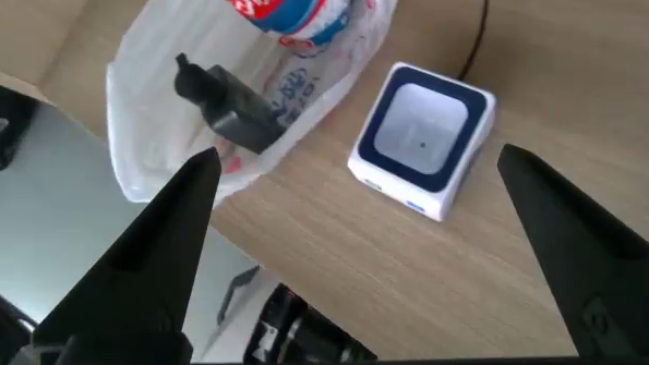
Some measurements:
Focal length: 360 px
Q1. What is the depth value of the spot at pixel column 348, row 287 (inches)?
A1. 14.4 in.

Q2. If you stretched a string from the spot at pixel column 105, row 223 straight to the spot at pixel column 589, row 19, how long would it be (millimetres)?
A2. 1807 mm.

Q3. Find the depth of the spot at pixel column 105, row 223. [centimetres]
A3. 160.8 cm.

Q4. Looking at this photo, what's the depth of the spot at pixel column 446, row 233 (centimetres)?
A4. 34.2 cm.

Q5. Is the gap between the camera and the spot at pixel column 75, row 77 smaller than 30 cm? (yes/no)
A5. No.

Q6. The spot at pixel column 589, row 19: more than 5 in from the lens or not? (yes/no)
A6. Yes.

